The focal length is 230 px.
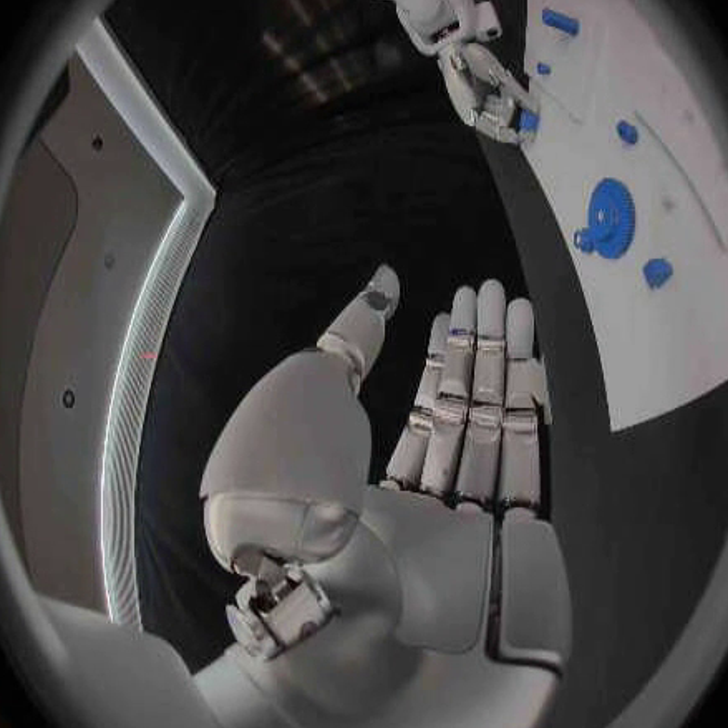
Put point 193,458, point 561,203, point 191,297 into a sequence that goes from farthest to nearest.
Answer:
1. point 191,297
2. point 193,458
3. point 561,203

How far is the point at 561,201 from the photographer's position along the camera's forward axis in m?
0.192

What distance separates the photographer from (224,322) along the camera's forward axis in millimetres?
883

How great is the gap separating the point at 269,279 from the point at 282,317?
196 millimetres

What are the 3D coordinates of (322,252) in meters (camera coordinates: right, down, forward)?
(-0.161, -0.342, 0.823)

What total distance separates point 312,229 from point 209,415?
0.741 m

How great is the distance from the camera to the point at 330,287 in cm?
75.5

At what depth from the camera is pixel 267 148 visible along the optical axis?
119.5 centimetres

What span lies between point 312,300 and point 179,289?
104.1 cm

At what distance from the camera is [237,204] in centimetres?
121.3

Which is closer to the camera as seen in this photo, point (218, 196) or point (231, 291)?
point (231, 291)

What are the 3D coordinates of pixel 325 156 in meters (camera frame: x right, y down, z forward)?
(-0.226, -0.936, 1.063)

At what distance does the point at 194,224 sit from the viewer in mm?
1188

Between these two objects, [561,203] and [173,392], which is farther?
[173,392]

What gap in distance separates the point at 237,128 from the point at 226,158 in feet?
0.861

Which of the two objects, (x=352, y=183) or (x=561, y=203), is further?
(x=352, y=183)

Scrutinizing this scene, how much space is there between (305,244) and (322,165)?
19.93 inches

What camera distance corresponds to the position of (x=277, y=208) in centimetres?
103.2

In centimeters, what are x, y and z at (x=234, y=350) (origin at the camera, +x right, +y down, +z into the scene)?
(-51.4, -4.1, 81.5)

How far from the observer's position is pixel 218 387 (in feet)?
2.594

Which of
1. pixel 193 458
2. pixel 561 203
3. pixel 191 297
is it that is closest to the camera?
pixel 561 203

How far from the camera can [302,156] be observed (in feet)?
3.773

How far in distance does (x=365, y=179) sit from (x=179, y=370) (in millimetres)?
1141
